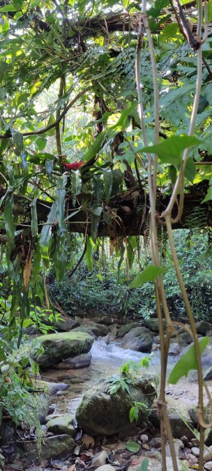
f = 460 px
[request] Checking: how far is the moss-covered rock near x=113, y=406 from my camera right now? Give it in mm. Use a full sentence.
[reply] Seen from the camera, the moss-covered rock near x=113, y=406 lies at a depth of 4002 mm.
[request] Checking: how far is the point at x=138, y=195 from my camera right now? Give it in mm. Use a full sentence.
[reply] Seen from the camera, the point at x=138, y=195 lies at a depth of 2858 mm.
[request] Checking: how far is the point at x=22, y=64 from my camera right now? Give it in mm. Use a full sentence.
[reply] Seen from the camera, the point at x=22, y=64 lies at a depth of 3266 mm.
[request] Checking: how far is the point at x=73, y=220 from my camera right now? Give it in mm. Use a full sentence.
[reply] Seen from the camera, the point at x=73, y=220 lies at a depth of 2882 mm.
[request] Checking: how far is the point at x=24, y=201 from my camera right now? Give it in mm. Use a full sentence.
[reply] Seen from the camera, the point at x=24, y=201 lies at a depth of 2908 mm.
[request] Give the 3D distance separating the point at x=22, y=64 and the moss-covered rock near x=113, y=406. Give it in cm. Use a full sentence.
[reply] As the crow flies, the point at x=22, y=64 to the moss-covered rock near x=113, y=406 is 287.2 cm.
